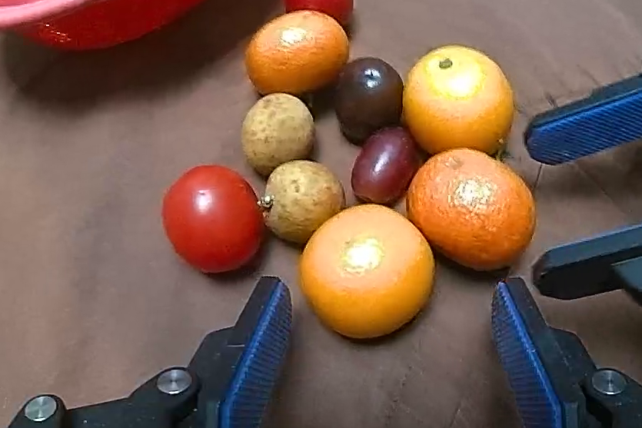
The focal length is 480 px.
Question: Would you mind estimating how wide the orange at (x=367, y=267) is? No need to be exact.
Answer: 35 millimeters

Question: how far away is the tan round fruit at (x=304, y=194) from the camera in this shot
No need to be exact.
Answer: 136 millimeters

Question: The orange at (x=367, y=267) is how far from the camera? No need to be exact.
Answer: 120 millimeters

